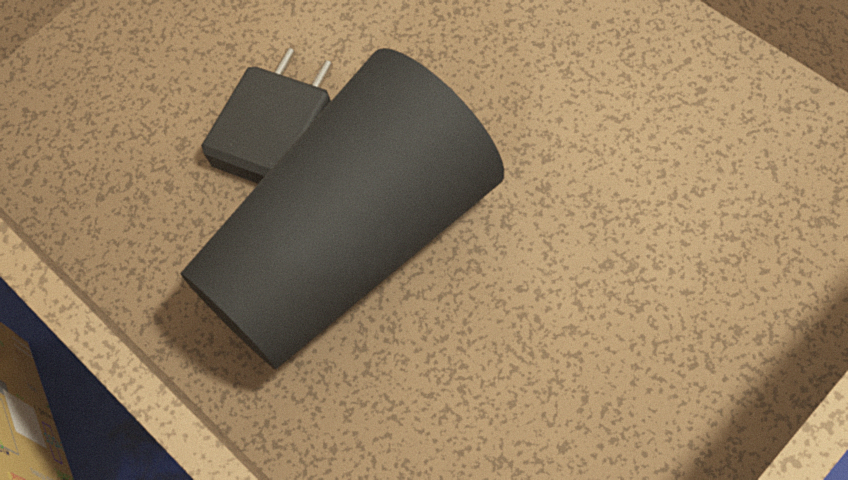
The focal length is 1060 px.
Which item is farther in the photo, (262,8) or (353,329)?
(262,8)

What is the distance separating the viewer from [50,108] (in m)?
0.489

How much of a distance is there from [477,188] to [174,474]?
0.161m

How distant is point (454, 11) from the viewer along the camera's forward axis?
1.594 ft

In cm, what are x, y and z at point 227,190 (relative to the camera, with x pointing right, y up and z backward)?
(-8.5, 2.1, -46.0)

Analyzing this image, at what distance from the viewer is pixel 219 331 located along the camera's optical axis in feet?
1.418

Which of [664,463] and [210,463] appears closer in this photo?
[210,463]

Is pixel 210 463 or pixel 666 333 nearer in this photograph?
pixel 210 463

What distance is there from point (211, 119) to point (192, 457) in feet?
0.725

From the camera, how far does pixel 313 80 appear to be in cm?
46.6

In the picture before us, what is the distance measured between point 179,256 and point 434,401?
127 mm

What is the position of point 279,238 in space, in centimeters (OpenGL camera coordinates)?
(-5.1, 0.1, -37.5)

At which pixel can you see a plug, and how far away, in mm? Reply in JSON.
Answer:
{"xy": [264, 119], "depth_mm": 452}

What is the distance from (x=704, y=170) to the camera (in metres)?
0.438

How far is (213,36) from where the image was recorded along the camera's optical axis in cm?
49.6

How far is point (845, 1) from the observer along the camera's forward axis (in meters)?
0.406

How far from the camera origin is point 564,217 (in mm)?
436

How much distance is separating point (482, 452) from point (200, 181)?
0.563 ft
